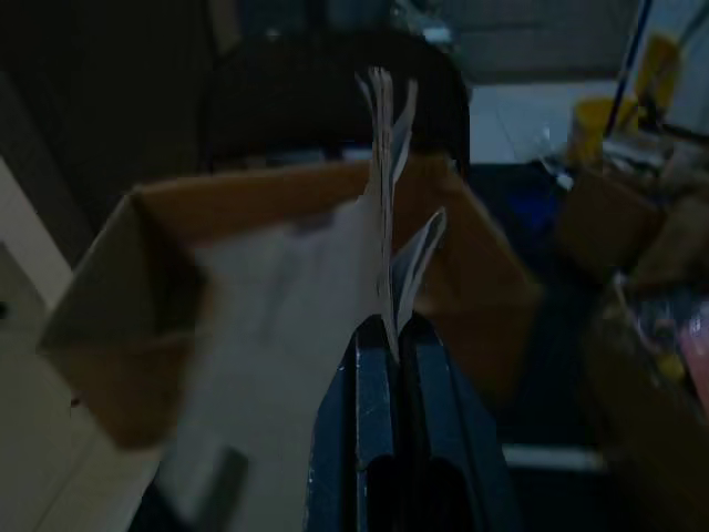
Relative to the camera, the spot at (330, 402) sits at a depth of 7 cm.
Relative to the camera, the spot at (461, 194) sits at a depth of 57 cm.
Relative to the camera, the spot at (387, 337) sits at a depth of 8 cm.
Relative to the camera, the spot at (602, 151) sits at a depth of 109 cm.
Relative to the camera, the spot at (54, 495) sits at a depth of 89 cm.
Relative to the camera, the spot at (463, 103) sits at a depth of 73 cm.
